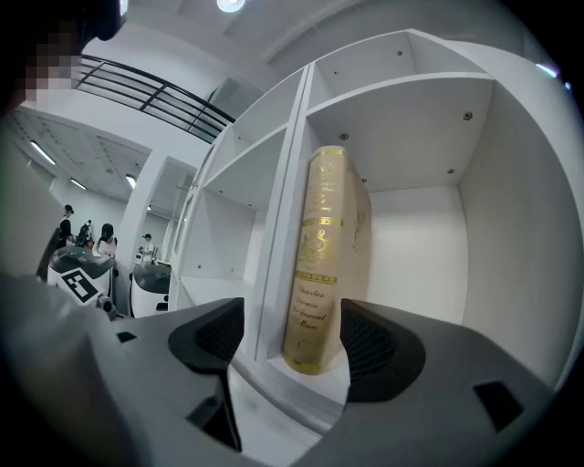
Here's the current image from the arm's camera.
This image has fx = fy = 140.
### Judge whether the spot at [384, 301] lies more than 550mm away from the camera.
nope

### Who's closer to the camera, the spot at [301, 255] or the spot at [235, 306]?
The spot at [235, 306], I think.

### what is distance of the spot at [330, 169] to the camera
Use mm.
It's roughly 124mm from the lens.

